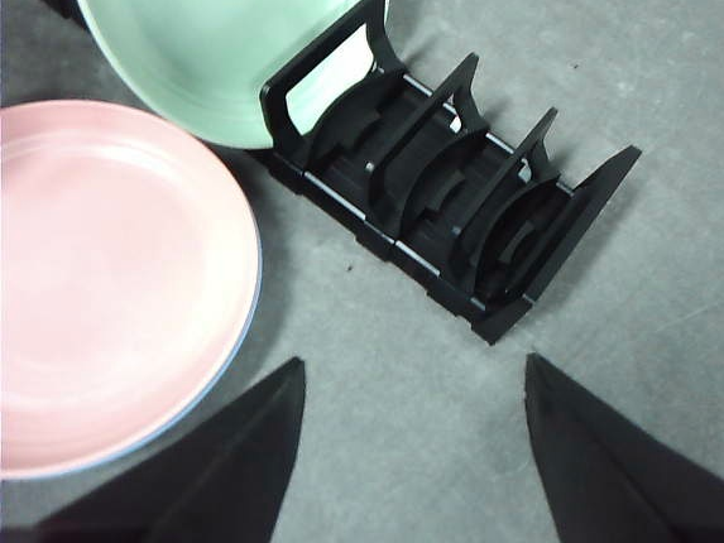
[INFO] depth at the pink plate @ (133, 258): 32.8 cm
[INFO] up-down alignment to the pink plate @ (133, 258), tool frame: down: 5.7 cm
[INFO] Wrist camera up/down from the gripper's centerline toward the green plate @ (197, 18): up
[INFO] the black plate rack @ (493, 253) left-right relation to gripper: right
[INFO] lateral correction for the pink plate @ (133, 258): left: 16.2 cm
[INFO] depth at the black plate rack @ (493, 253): 34.7 cm
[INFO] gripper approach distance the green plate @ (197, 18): 23.7 cm
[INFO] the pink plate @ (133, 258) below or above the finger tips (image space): above
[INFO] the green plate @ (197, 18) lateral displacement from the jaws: left: 12.1 cm
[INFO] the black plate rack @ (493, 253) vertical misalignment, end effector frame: down: 6.2 cm
